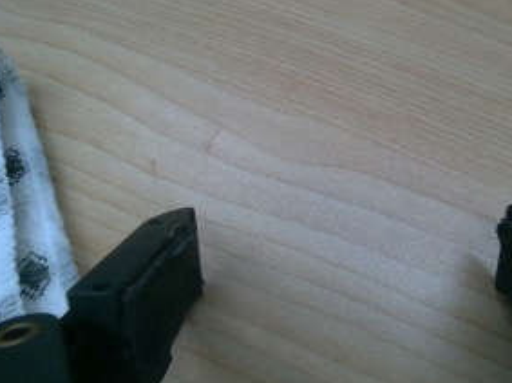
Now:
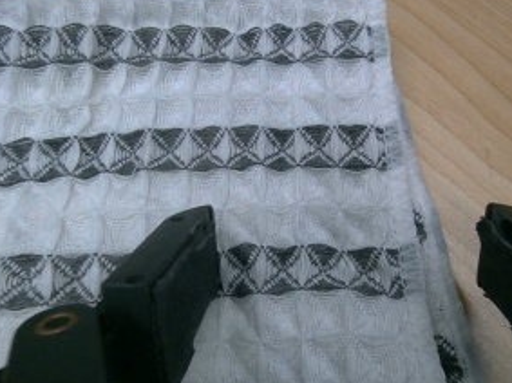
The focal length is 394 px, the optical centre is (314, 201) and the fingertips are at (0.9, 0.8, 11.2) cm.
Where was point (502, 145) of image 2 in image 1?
[169, 150]
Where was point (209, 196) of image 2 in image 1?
out of view
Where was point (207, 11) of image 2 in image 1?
out of view
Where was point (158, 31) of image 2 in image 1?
out of view
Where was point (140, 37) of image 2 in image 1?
out of view
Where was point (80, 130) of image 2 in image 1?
out of view
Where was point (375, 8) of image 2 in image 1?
out of view
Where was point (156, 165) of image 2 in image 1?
out of view
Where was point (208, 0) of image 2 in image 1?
out of view
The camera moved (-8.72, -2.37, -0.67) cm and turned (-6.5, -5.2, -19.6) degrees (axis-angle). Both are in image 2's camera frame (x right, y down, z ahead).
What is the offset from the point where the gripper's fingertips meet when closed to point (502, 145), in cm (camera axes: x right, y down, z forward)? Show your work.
Same point in image 1: (169, 150)
Lens distortion: small
Without the rotation = (169, 150) rotated by (6.5, 5.2, 19.6) degrees = (237, 66)
Shift in x = 237 − 502 = -265 px
Pixels from centre = 237 − 314 = -77 px
Depth = (focal length × move right − pixels from centre × move ahead) / shift = (394 × (-8.72) − (-77) × (-0.67)) / (-265) = (-3435.68 − 51.59) / (-265) = -3487.27 / (-265) = 13.2 cm
Right of the camera = (x − centre x) × depth / focal length = (502 − 314) × 13.2 / 394 = 6.3 cm
Down from the camera = (y − centre y) × depth / focal length = (145 − 201) × 13.2 / 394 = -1.9 cm
From the fingertips = (right, down, depth) − fingertips = (6.3, -1.9, 13.2) − (0.9, 0.8, 11.2) = (5.4, -2.7, 2.0) cm
Would closing now pinch that exact spot? no
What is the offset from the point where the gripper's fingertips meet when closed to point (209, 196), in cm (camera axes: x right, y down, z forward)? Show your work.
Same point in image 1: out of view, so can't triangulate
Depth ≈ 11.5 cm
Right of the camera = (x − centre x) × depth / focal length = (209 − 314) × 11.5 / 394 = -3.1 cm
Down from the camera = (y − centre y) × depth / focal length = (196 − 201) × 11.5 / 394 = -0.1 cm
From the fingertips = (right, down, depth) − fingertips = (-3.1, -0.1, 11.5) − (0.9, 0.8, 11.2) = (-4.0, -0.9, 0.3) cm
Would closing now pinch that exact spot? maybe
